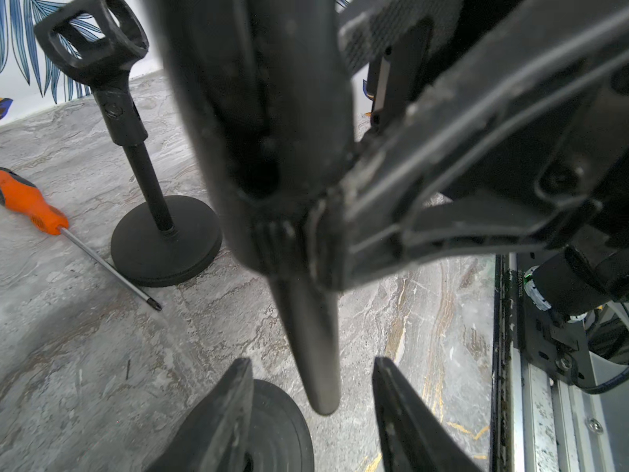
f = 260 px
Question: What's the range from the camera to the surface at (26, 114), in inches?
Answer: 15.9 in

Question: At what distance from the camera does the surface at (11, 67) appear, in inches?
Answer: 14.5 in

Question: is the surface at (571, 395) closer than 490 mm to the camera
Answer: Yes

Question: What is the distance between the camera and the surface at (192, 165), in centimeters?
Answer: 38.6 cm

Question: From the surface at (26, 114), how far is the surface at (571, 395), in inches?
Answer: 31.5 in

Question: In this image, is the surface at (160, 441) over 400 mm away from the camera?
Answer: No

